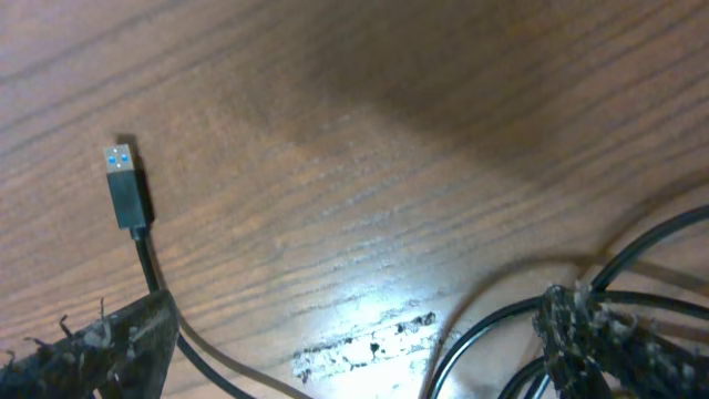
Checking pixel x=641, y=96 against pixel x=550, y=348, the one with less depth is pixel x=550, y=348.
distance from pixel x=370, y=243 to pixel x=550, y=348 is roughly eighty-three millimetres
Pixel x=415, y=318 and pixel x=380, y=132 are eighty-four millimetres apart.
From where the picture was taken, pixel x=397, y=136 is about one hundred fifty millimetres away.
Depth-wise, pixel x=184, y=194 exceeds pixel x=380, y=132 by twenty-five millimetres.
The photo places pixel x=370, y=243 at a depth of one hundred sixty millimetres.
Measured from the camera, pixel x=415, y=318 is one hundred sixty-one millimetres away.
